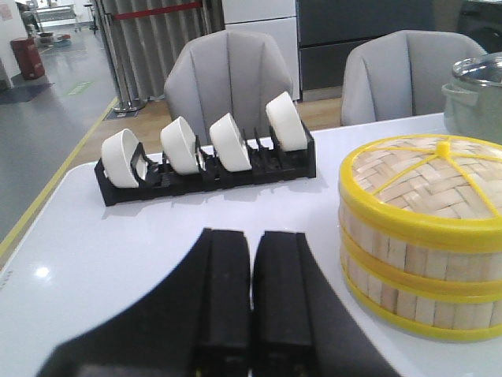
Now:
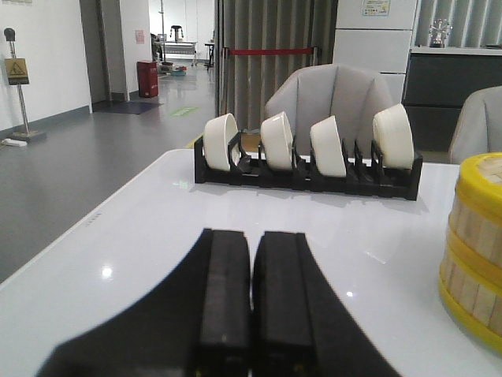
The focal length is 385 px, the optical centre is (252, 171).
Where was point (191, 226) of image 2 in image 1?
[111, 263]
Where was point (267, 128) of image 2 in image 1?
[166, 136]
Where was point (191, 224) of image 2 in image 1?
[111, 260]
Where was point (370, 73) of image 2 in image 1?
[260, 36]
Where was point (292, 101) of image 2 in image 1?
[190, 77]
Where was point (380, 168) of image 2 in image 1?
[281, 151]
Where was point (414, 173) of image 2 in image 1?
[310, 154]
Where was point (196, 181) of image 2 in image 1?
[107, 205]
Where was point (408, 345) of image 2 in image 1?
hidden
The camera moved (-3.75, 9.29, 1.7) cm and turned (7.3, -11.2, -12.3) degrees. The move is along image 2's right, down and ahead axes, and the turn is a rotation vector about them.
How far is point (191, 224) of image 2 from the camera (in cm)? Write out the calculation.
Same point in image 1: (111, 260)
Lens distortion: small
With the camera's turn undone = (111, 260) rotated by (-7.3, 11.2, 12.3) degrees = (168, 283)
Parallax in y = 283 - 224 = 59 px
Pixels from centre = 283 - 171 = 112 px
Depth = (focal length * move down - pixels from centre * move ahead) / parallax = (385 * 9.29 - 112 * 1.7) / 59 = (3576.65 - 190.4) / 59 = 3386.25 / 59 = 57.4 cm
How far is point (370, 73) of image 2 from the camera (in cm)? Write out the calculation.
Same point in image 1: (260, 36)
Lens distortion: small
With the camera's turn undone = (260, 36) rotated by (-7.3, 11.2, 12.3) degrees = (358, 98)
Parallax in y = 98 - 73 = 25 px
Pixels from centre = 98 - 171 = -73 px
Depth = (focal length * move down - pixels from centre * move ahead) / parallax = (385 * 9.29 - (-73) * 1.7) / 25 = (3576.65 - (-124.1)) / 25 = 3700.75 / 25 = 148.0 cm
